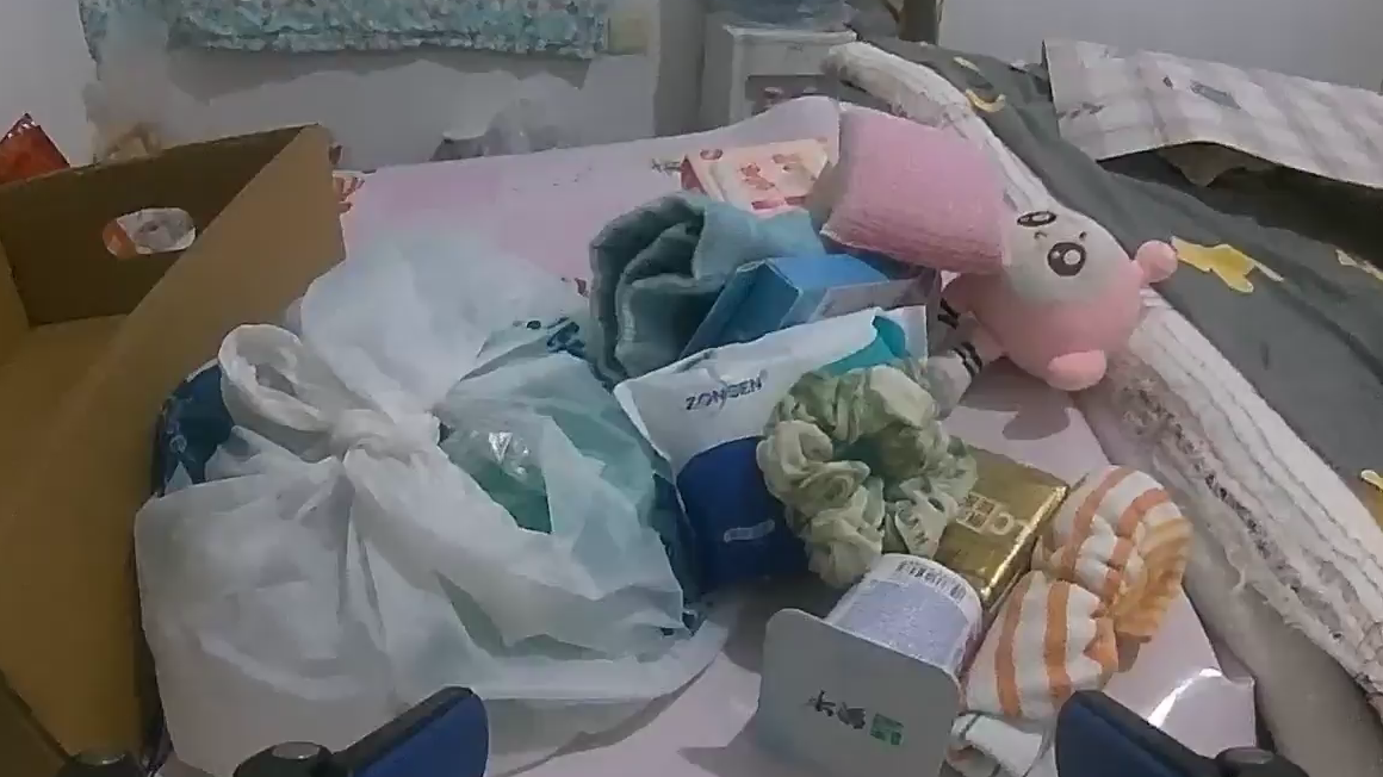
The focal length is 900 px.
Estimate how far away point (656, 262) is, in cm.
31.7
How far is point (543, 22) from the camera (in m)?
1.695
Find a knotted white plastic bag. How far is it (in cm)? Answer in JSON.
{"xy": [335, 577], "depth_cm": 25.5}
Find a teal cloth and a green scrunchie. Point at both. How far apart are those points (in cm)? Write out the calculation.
Teal cloth: pixel (667, 260), depth: about 31.7 cm
Green scrunchie: pixel (864, 470), depth: about 29.9 cm
Offset in the image plane: about 10.3 cm
Depth offset = 31.7 - 29.9 = 1.8 cm
Distance = sqrt(offset in the image plane^2 + depth offset^2) = sqrt(10.3^2 + 1.8^2) = 10.5 cm
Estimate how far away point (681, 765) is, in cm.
28.4
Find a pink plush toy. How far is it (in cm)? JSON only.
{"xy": [1056, 309], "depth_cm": 39.3}
